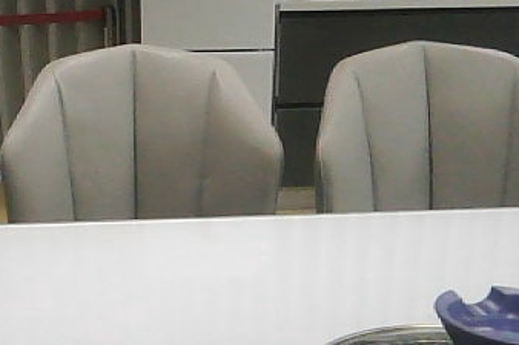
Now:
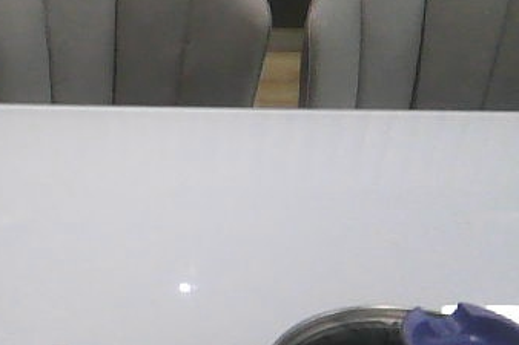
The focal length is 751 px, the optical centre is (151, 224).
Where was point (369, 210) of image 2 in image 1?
[396, 289]
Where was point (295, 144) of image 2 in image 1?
[316, 240]
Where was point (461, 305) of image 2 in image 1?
[494, 288]
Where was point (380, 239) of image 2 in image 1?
[411, 312]
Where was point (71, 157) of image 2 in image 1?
[95, 259]
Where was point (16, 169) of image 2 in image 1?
[42, 271]
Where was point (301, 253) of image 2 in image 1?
[332, 326]
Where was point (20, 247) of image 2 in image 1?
[47, 333]
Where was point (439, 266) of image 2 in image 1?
hidden
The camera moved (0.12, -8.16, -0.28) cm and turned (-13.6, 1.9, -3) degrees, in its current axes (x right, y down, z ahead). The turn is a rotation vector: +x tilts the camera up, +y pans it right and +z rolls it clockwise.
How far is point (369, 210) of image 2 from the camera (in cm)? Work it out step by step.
Match in image 1: (396, 289)
Lens distortion: small
With the camera's turn undone = (396, 289) rotated by (13.6, -1.9, 3) degrees = (371, 122)
Shift in y = 122 - 210 = -88 px
Pixels from centre = 122 - 224 = -102 px
Depth = (focal length · move down - pixels from centre · move ahead) / shift = (751 · (-8.16) - (-102) · (-0.28)) / (-88) = (-6128.16 - 28.56) / (-88) = -6156.72 / (-88) = 70.0 cm
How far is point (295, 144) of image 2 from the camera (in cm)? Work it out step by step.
Match in image 1: (316, 240)
Lens distortion: small
With the camera's turn undone = (316, 240) rotated by (13.6, -1.9, 3) degrees = (297, 68)
Shift in y = 68 - 144 = -76 px
Pixels from centre = 68 - 224 = -156 px
Depth = (focal length · move down - pixels from centre · move ahead) / shift = (751 · (-8.16) - (-156) · (-0.28)) / (-76) = (-6128.16 - 43.68) / (-76) = -6171.84 / (-76) = 81.2 cm
